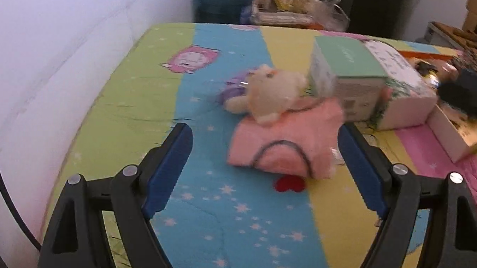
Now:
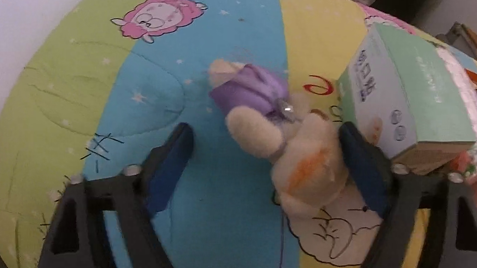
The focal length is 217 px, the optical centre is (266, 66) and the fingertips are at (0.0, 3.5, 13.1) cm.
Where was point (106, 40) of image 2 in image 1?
[161, 75]
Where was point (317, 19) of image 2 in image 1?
[290, 46]
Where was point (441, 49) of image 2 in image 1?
[373, 41]
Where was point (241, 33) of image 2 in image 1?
[244, 62]
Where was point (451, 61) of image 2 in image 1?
[379, 47]
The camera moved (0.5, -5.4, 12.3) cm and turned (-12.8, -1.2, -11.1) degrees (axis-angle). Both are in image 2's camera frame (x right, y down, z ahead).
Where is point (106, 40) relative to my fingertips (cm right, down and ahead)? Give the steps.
In image 1: (161, 75)
Lens distortion: too large to triangulate
Depth ≈ 15.0 cm
Right of the camera ≈ -13.9 cm
Down from the camera ≈ -2.3 cm
From the fingertips = (right, down, depth) - fingertips = (-13.9, -2.3, 15.0) - (0.0, 3.5, 13.1) = (-13.9, -5.8, 1.9) cm
Would the fingertips close on that exact spot? no
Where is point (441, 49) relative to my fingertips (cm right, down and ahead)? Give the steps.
In image 1: (373, 41)
Lens distortion: too large to triangulate
Depth ≈ 16.3 cm
Right of the camera ≈ 17.3 cm
Down from the camera ≈ -1.7 cm
From the fingertips = (right, down, depth) - fingertips = (17.3, -1.7, 16.3) - (0.0, 3.5, 13.1) = (17.3, -5.2, 3.2) cm
Would the fingertips close on that exact spot? no
